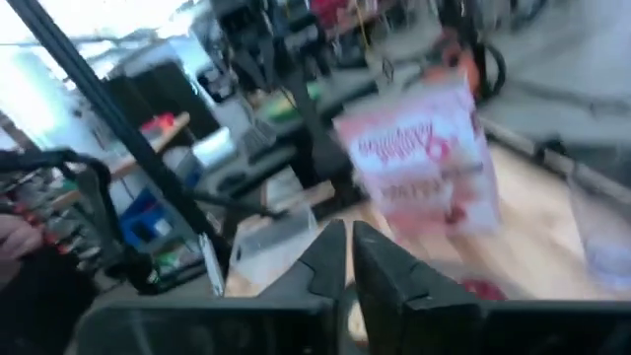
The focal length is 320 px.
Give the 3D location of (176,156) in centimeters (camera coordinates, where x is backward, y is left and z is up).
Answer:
(-305.2, 136.1, 21.3)

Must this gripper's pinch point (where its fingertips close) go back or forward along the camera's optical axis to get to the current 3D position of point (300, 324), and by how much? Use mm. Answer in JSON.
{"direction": "back", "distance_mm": 74}

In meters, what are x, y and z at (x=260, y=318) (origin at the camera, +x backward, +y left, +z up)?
(-0.035, 0.006, -0.015)

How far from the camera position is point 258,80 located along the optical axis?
42.5 cm

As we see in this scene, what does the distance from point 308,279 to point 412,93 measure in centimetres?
44.3

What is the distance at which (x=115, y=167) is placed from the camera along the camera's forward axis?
256.1 centimetres

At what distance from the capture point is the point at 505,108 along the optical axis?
105.30 inches

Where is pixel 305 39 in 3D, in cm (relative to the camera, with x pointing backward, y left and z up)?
(-43.8, 2.0, 19.0)

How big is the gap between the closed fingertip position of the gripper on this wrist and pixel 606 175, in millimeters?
435

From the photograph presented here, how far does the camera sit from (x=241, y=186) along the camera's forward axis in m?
1.179

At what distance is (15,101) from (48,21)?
4.819m

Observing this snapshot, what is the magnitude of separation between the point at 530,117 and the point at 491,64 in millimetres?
1057

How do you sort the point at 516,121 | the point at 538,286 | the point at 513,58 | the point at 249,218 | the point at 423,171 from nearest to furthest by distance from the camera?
the point at 538,286
the point at 423,171
the point at 249,218
the point at 516,121
the point at 513,58

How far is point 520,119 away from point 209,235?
2490 millimetres

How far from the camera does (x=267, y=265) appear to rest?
2.313 ft

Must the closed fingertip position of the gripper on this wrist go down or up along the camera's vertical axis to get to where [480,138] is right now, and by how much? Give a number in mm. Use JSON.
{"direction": "up", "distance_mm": 78}

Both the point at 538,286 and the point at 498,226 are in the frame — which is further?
the point at 498,226

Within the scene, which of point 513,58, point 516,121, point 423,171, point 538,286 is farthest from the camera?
point 513,58

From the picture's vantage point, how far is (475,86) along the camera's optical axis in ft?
9.806

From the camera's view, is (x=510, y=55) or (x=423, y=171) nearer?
(x=423, y=171)

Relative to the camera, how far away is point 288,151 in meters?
1.259

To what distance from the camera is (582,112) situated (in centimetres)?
216.9

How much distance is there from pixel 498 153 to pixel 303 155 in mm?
698

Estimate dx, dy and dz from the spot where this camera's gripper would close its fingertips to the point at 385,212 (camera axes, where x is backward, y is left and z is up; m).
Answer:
(-0.514, -0.116, -0.047)

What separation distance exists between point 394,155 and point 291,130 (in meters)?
0.734

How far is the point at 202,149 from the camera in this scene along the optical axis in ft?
5.486

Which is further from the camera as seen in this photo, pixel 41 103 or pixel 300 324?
pixel 41 103
